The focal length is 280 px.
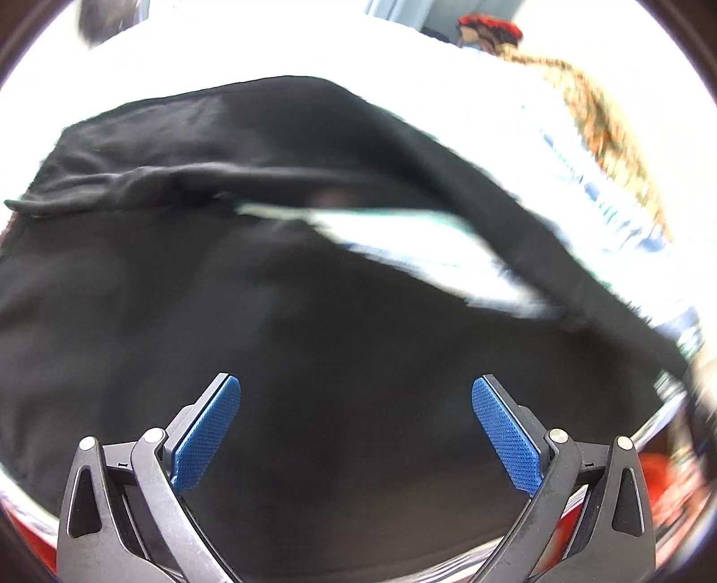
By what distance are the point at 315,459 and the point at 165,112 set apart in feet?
1.233

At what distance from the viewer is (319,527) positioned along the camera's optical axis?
0.108m

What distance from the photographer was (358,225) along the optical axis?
0.697 ft

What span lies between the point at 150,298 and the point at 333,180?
16.4cm

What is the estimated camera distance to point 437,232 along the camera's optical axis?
235 mm

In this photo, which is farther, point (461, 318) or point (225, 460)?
point (461, 318)

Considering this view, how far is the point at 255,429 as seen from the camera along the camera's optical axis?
12.2 cm

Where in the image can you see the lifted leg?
(516,224)

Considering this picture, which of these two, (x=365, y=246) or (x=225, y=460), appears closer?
(x=225, y=460)

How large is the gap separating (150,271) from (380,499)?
19.1 centimetres

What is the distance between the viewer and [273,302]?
0.506 ft

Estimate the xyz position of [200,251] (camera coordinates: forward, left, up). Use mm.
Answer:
(150, 95, 29)

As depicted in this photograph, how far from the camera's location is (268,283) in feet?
0.516

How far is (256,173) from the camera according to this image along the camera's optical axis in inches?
7.20

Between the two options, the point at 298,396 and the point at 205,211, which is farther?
the point at 205,211

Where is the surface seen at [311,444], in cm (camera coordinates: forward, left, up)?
(12.8, 2.3, -7.6)

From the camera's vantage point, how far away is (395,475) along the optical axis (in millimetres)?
133

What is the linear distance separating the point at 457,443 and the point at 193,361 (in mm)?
169
